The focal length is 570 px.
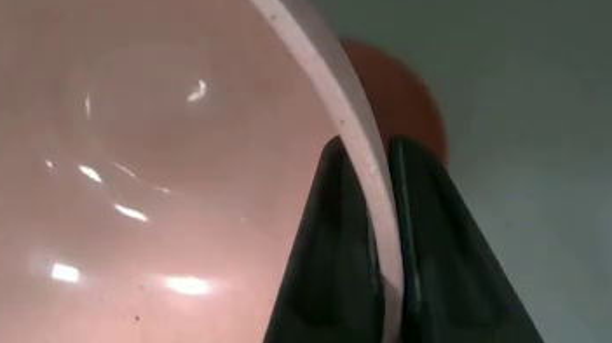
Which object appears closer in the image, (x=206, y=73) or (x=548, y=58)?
(x=206, y=73)

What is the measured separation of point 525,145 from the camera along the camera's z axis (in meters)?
0.248

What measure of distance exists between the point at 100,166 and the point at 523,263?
15.3 cm

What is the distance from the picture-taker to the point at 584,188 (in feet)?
0.741

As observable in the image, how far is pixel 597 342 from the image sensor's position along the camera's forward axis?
7.43 inches

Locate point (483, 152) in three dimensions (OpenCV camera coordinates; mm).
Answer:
(80, -8, 252)

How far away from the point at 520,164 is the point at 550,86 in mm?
49

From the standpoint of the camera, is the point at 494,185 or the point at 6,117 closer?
the point at 6,117

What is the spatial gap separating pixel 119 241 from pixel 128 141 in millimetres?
29

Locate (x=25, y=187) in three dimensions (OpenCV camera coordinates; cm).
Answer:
(-7.7, 0.4, 16.3)

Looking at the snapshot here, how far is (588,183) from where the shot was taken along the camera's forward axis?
0.746ft

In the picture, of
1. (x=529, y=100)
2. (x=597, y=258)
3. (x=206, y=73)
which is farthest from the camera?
(x=529, y=100)

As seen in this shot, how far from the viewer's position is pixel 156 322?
161 mm

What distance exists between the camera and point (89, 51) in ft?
0.478

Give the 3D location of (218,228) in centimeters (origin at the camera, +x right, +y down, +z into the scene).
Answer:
(-2.3, 1.6, 15.7)

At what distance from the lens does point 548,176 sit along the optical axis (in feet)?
0.770

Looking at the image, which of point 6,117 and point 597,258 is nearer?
point 6,117

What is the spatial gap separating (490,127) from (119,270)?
17.4cm

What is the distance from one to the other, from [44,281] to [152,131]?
0.053m

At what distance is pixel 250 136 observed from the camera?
0.142 m

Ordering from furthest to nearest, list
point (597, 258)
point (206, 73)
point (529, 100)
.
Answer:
point (529, 100)
point (597, 258)
point (206, 73)

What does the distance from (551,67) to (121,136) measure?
0.208 m

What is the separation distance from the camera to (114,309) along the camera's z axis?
0.536 ft
